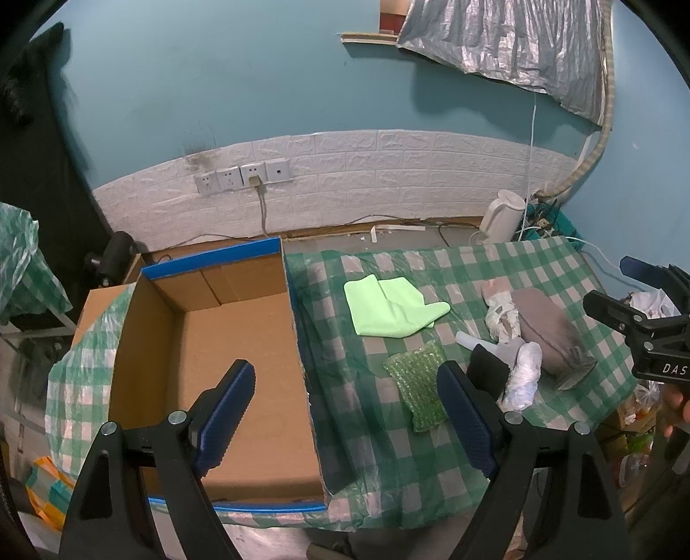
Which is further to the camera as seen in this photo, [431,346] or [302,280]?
[302,280]

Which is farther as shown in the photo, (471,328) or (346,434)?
(471,328)

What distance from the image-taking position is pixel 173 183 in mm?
758

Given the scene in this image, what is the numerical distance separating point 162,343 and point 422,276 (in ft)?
1.40

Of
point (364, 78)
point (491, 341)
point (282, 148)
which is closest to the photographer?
point (491, 341)

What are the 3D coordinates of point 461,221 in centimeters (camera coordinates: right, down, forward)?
(51.0, -26.0, 107.6)

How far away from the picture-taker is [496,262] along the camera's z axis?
45.3 centimetres

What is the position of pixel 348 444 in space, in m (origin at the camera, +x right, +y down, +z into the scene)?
(0.004, 0.184, 0.261)

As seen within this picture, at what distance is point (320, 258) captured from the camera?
1.438 feet

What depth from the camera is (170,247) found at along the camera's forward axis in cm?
96.9

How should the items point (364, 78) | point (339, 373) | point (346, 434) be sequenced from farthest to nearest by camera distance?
point (364, 78) → point (339, 373) → point (346, 434)

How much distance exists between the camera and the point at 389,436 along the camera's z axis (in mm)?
262

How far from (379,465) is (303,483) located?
9.0 cm

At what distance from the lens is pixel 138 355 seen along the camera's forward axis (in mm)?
263

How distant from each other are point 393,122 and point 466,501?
0.91 m

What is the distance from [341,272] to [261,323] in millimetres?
145

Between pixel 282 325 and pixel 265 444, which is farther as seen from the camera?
pixel 282 325

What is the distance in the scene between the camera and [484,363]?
302 millimetres

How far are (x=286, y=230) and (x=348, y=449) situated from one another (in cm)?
87.9

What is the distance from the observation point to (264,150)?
75.0 centimetres

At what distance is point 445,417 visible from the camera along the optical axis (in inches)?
11.08

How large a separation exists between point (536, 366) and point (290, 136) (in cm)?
83.2

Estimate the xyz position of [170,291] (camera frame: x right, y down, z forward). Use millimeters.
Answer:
(-269, 15, 352)
